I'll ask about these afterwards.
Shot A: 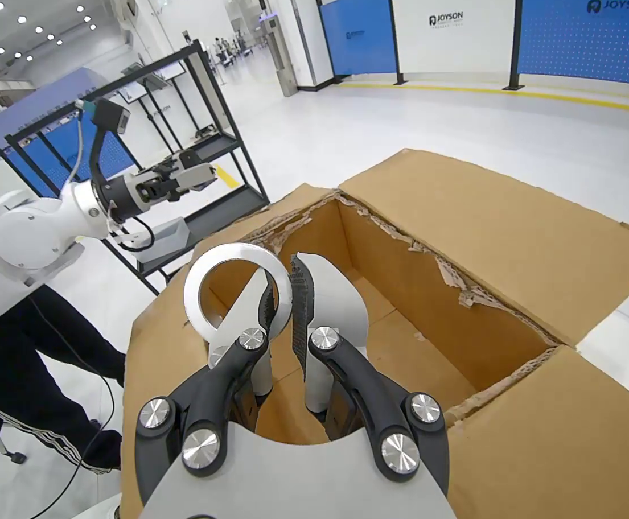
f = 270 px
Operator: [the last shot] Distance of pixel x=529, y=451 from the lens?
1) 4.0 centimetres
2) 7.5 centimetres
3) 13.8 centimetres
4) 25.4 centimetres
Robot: 3) 13.8 centimetres
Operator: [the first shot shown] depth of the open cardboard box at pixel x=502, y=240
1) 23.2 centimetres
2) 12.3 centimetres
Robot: 1) 23.2 centimetres
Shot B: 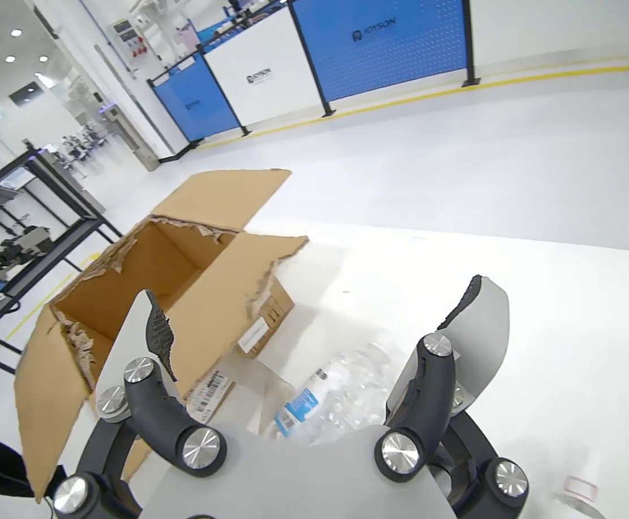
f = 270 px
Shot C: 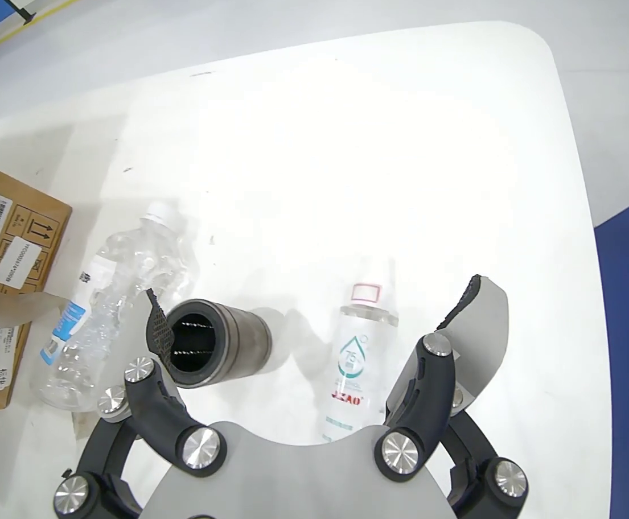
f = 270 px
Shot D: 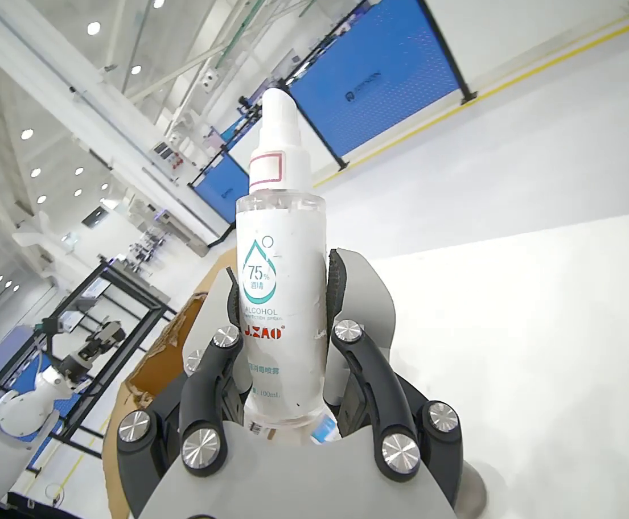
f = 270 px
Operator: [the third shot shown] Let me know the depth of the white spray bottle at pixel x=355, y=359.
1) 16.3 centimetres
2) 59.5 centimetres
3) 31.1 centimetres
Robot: 1) 16.3 centimetres
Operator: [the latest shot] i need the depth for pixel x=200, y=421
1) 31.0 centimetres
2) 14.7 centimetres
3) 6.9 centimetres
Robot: 3) 6.9 centimetres
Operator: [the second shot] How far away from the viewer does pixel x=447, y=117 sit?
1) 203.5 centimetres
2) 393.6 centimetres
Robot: 1) 203.5 centimetres
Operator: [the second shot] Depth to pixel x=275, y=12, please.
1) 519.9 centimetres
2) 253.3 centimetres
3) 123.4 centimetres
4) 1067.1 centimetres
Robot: 2) 253.3 centimetres
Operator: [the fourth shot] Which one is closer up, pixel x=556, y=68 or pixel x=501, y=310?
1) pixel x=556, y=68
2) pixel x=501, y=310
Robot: 2) pixel x=501, y=310
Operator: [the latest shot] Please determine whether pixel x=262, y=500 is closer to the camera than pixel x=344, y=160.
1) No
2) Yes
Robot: 2) Yes
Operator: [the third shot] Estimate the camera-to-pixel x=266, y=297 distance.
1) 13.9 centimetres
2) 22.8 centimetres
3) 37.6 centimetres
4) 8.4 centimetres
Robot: 2) 22.8 centimetres
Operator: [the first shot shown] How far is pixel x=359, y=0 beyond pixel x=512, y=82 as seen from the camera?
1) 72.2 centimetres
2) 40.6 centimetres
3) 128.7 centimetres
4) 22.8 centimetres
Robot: 1) 72.2 centimetres
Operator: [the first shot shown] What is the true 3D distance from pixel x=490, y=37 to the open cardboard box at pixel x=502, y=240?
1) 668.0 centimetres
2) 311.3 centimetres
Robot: 2) 311.3 centimetres
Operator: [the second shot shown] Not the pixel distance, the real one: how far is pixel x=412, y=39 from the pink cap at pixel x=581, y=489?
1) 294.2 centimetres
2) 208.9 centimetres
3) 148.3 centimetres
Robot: 1) 294.2 centimetres
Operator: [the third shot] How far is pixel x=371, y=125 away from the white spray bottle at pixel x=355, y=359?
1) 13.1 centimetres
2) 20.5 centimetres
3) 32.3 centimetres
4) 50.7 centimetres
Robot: 2) 20.5 centimetres
